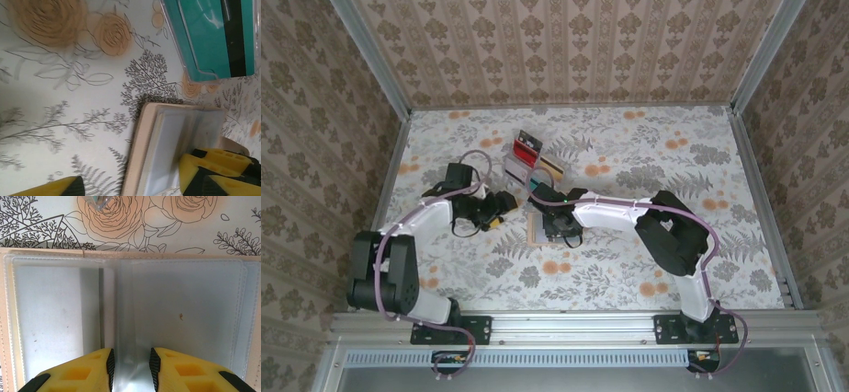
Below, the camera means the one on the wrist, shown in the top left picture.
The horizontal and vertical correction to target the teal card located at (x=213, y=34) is 5.5 cm to the right and 6.2 cm up.
